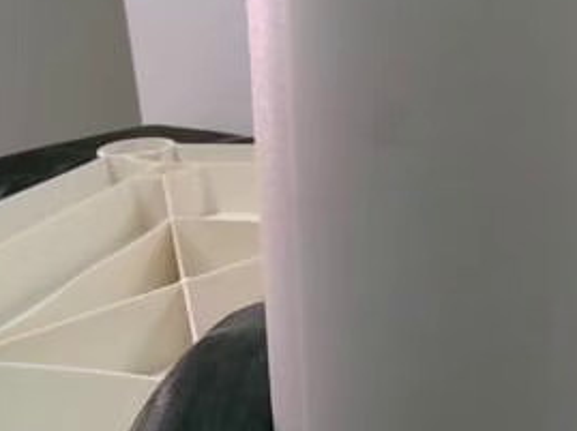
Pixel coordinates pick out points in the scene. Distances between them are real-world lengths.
Q: Length of the straight line joining pixel 530,417 and pixel 382,106?
A: 0.9 inches
Q: From this vantage point, how far off is pixel 530,417?
A: 2.1 inches
Q: Report the depth value at pixel 462,9.
A: 2.0 inches
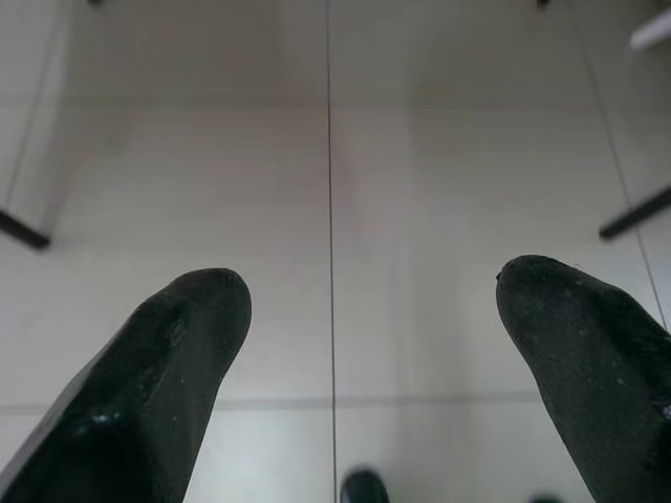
Q: Length of the straight line joining pixel 156,97 and pixel 321,267?
A: 19.4 inches
Q: From this vantage point, how far off is pixel 430,401?
A: 25.4 inches
Q: Report the depth value at pixel 321,267.
A: 28.4 inches
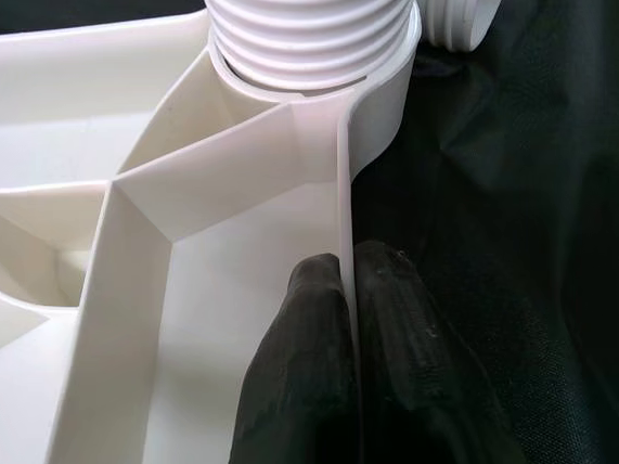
Q: Length of the straight line joining pixel 33,204 and pixel 252,207?
A: 2.6 inches
Q: From this vantage point, how far off is pixel 425,301?
A: 2.6 inches
Q: Report the depth value at pixel 455,239.
A: 5.0 inches
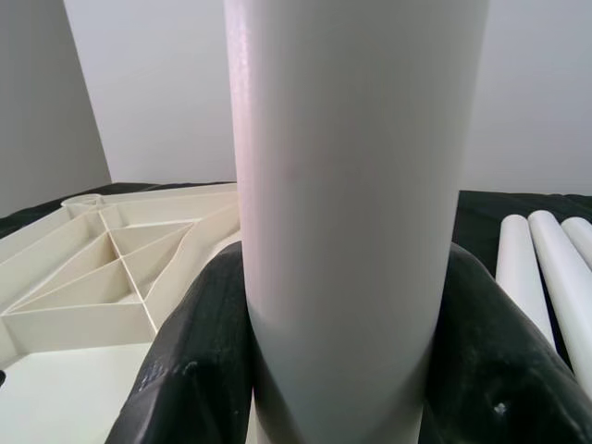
Q: Length of the straight line joining pixel 366,214 and pixel 374,271?
A: 0.3 inches
Q: From this vantage point, how far off is pixel 301,405?
A: 2.5 inches
Q: Report the depth value at pixel 366,214.
A: 2.1 inches
